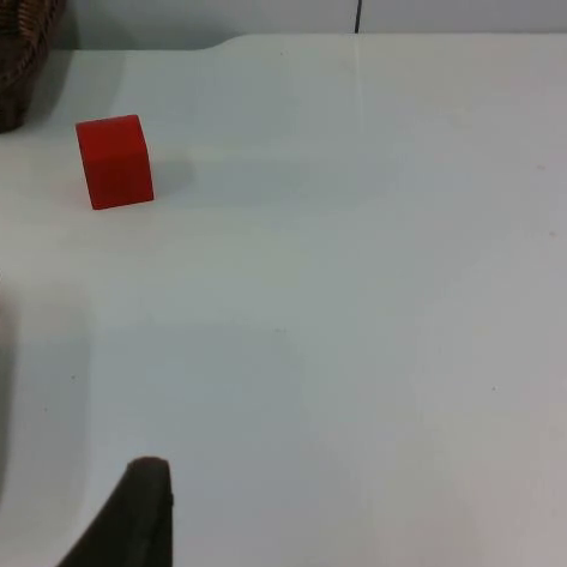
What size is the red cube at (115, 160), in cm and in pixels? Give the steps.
Physical size ≈ 6.5 cm
Endpoints: (107, 118), (124, 204)
Apparent size = √((124 − 107)² + (204 − 118)²) = 88 px
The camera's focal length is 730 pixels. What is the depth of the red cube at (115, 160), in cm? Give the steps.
Depth = focal length × physical size ÷ apparent size = 730 × 6.5 ÷ 88 = 53.9 cm
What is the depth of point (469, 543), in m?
0.386
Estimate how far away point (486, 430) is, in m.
0.429
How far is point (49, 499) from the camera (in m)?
0.413
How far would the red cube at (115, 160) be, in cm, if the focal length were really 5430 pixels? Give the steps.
Depth = focal length × physical size ÷ apparent size = 5430 × 6.5 ÷ 88 = 401.1 cm
